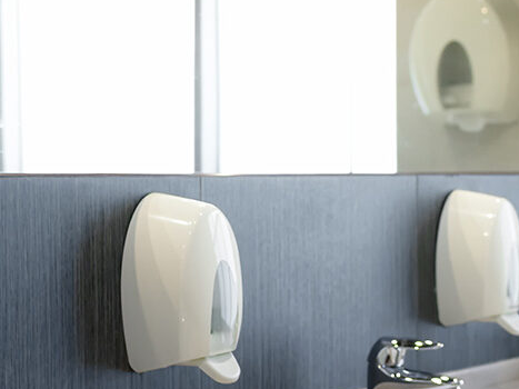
Looking at this photo, what's the depth of pixel column 310, row 0?
Answer:
approx. 2.78 metres
In terms of distance from the camera, does pixel column 353, row 297 exceed the white wall-mounted dispenser @ column 181, row 287? Return a boolean.
Answer:
true
Camera-to-chrome faucet @ column 401, row 378 range?
Answer:
approx. 2.64 metres
How far is the chrome faucet @ column 401, row 378 from the faucet lever handle @ column 398, row 350?
Answer:
approx. 0.04 metres
How far off is the white wall-mounted dispenser @ column 181, row 287 from pixel column 130, row 259?
Answer:
approx. 0.09 metres
What depth does the camera see the faucet lever handle @ column 398, row 350 at?
Answer:
approx. 2.66 metres
Are the camera and pixel column 130, row 259 less than 4 metres apart? Return a boolean.
Answer:
true
How much distance lies between pixel column 353, row 297 and pixel column 123, row 7, point to point?
Answer:
approx. 0.59 metres
